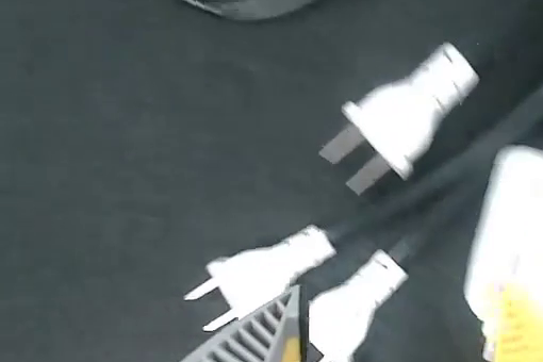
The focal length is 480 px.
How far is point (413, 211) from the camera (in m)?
0.16
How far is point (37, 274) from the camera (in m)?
0.18
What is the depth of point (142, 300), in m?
0.18
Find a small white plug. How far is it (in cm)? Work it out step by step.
Position in the image: (342, 312)
Edges: (313, 300), (365, 334)
Apparent size = √((365 - 313)² + (334 - 300)²) = 62 px
Real size ≈ 2.0 cm
Distance from the camera = focal length × real size / apparent size = 480 × 2.0 / 62 = 15.5 cm
